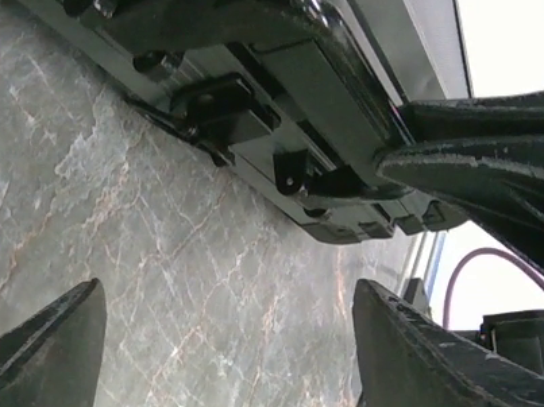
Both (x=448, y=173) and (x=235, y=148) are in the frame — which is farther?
(x=235, y=148)

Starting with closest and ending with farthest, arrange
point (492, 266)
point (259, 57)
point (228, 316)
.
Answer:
point (259, 57) → point (228, 316) → point (492, 266)

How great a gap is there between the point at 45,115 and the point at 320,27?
0.10m

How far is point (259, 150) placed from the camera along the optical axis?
232 millimetres

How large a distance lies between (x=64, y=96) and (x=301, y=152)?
91 mm

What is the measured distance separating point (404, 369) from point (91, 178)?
14.2 cm

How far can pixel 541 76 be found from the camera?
0.65 m

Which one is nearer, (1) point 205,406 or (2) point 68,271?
(2) point 68,271

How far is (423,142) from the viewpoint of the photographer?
0.19m

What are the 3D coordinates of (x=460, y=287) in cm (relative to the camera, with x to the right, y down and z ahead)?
(23.5, 10.6, 74.3)

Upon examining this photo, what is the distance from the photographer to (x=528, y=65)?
25.59 inches

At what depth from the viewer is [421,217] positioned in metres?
0.28

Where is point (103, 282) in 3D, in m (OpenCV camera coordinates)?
(-0.061, 0.028, 0.206)

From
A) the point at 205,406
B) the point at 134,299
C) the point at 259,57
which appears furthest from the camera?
the point at 205,406

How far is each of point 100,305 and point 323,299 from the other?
0.26 metres

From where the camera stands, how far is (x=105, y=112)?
22.1 centimetres

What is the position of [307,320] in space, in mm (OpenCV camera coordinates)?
(21, 71, 354)

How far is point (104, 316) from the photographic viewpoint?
144 millimetres

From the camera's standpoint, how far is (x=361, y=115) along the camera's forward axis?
0.595 feet

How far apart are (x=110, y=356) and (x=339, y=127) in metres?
0.11

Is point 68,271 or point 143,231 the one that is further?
point 143,231

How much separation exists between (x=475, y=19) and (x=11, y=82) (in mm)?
575

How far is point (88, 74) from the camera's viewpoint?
0.705ft
